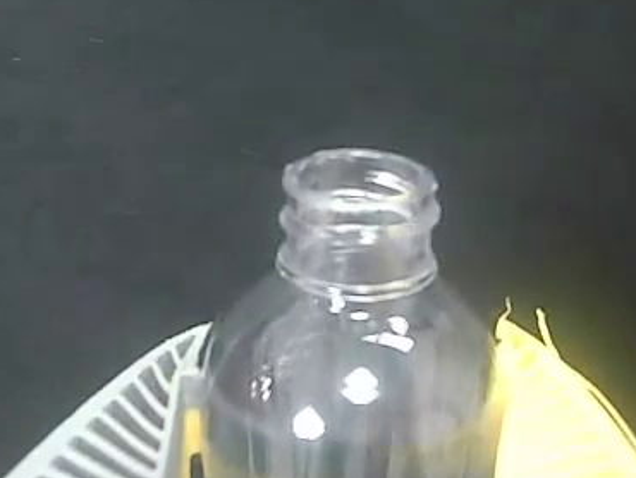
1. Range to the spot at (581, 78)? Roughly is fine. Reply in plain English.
256 mm, roughly.
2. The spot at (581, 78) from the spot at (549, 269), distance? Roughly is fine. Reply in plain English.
Around 64 mm, point to point.
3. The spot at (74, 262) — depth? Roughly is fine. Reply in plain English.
The spot at (74, 262) sits about 275 mm away.
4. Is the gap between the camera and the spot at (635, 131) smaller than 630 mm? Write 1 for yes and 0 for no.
1
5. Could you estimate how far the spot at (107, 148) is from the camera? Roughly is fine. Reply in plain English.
I'd estimate 268 mm.
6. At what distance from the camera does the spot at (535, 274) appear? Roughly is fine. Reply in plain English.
Roughly 264 mm from the viewpoint.
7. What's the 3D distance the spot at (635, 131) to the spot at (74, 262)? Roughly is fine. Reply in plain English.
Looks like 195 mm.
